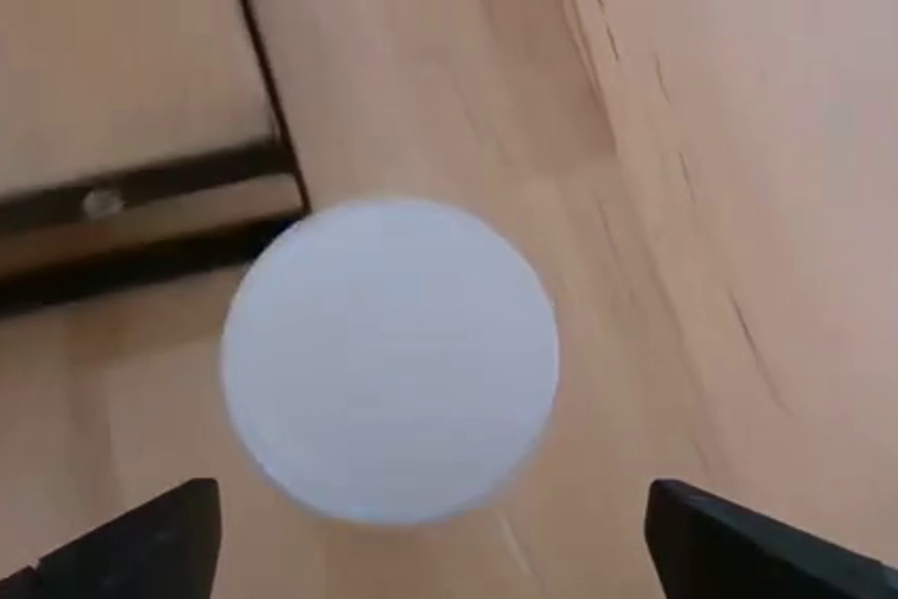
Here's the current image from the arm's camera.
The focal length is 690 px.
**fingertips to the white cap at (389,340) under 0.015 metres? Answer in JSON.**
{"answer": false}

